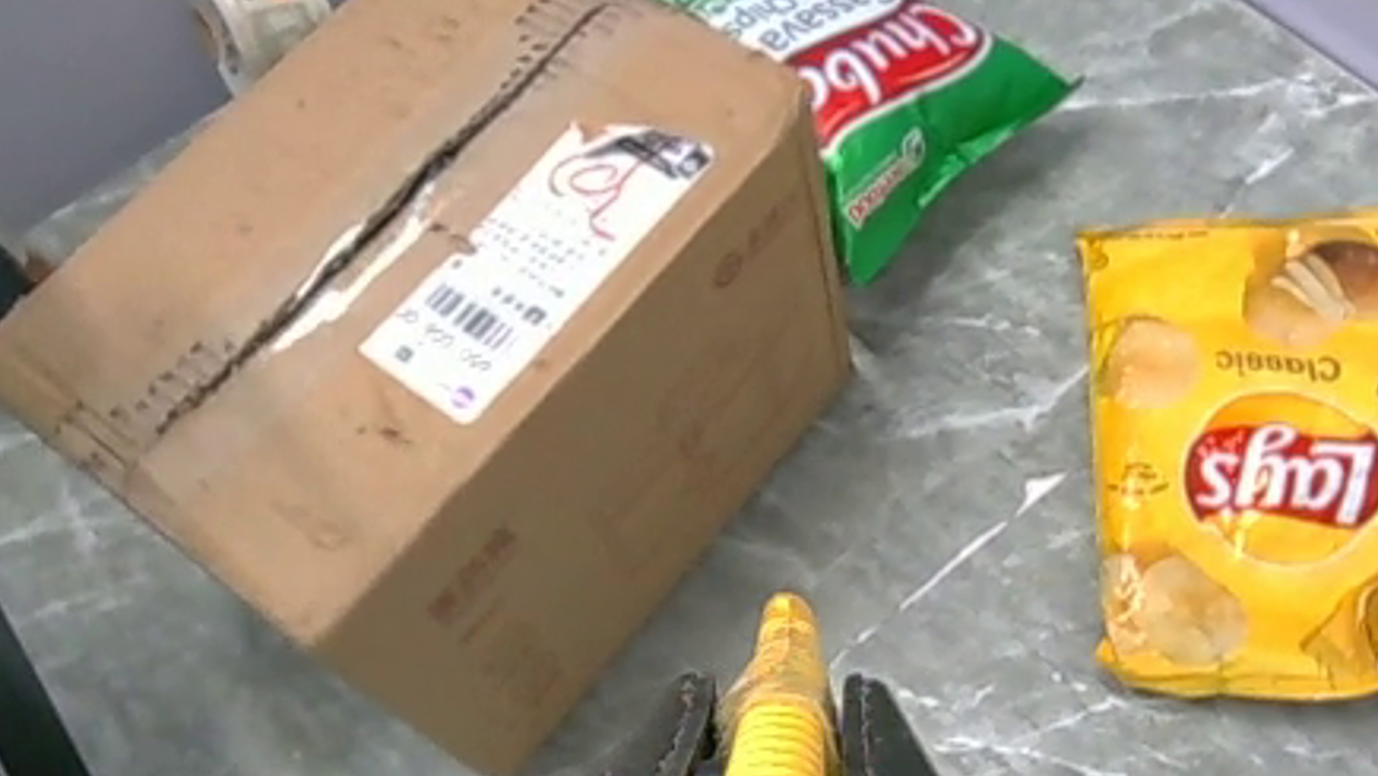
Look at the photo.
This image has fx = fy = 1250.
object length the white shipping label ... 12.3cm
nearer to lens (the green chip bag / the white shipping label) ... The white shipping label
